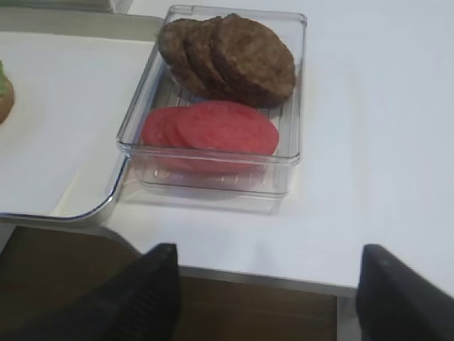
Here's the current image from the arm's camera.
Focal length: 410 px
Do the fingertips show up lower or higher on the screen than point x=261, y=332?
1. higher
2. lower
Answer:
1
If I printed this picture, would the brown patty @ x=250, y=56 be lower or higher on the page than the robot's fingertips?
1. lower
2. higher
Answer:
2
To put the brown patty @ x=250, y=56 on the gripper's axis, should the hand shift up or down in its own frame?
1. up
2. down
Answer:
1
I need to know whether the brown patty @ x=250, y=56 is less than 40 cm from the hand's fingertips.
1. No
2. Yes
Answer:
2
